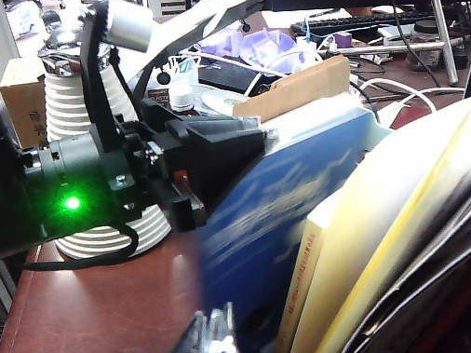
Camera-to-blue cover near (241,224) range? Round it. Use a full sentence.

The blue cover near (241,224) lies at roughly 13 inches from the camera.

